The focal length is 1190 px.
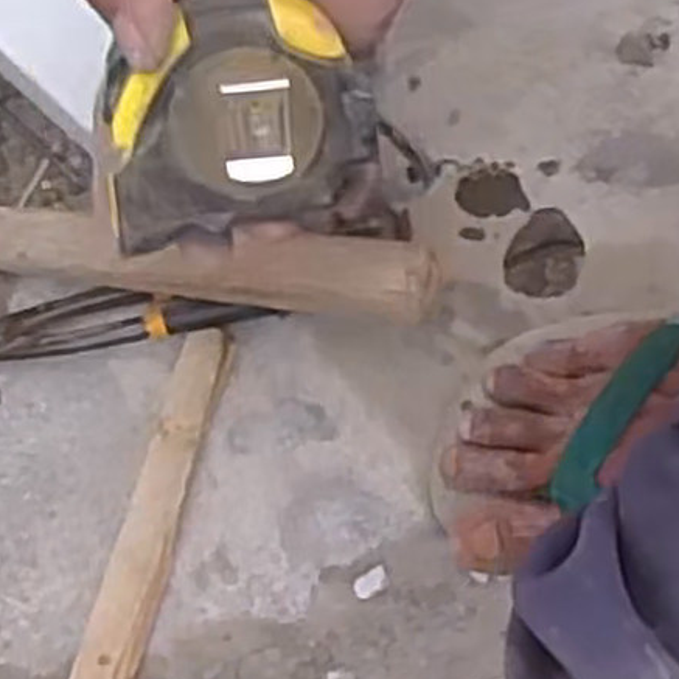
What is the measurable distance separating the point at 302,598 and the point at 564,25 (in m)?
0.33

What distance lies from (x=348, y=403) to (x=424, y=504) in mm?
62

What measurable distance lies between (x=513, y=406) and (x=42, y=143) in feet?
0.94

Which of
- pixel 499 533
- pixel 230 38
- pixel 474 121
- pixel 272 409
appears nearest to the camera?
pixel 230 38

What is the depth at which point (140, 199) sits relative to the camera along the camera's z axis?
0.42 m

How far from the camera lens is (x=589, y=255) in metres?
0.60

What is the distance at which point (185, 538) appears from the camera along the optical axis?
0.56 metres

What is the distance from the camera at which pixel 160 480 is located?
54.5 centimetres

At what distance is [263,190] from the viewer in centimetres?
42.1

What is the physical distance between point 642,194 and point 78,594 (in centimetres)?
33.8

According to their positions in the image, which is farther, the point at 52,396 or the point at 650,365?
the point at 52,396

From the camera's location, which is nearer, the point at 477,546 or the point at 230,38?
the point at 230,38

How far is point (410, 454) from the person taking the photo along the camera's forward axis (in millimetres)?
568

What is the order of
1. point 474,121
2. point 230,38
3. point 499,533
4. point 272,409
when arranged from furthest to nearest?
point 474,121 > point 272,409 > point 499,533 > point 230,38

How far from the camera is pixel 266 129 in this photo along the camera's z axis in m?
0.41

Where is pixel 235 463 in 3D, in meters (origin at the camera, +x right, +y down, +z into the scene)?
(-0.050, 0.060, 0.568)

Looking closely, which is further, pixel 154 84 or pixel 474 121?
pixel 474 121

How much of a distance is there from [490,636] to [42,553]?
0.698 feet

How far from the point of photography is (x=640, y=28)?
637 mm

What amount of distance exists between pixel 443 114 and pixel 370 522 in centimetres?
22.3

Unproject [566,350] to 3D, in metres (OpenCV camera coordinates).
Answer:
(0.103, 0.006, 0.545)

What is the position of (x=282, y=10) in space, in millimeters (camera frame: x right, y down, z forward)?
(-19, -105, 399)

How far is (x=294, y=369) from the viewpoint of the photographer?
58.4cm
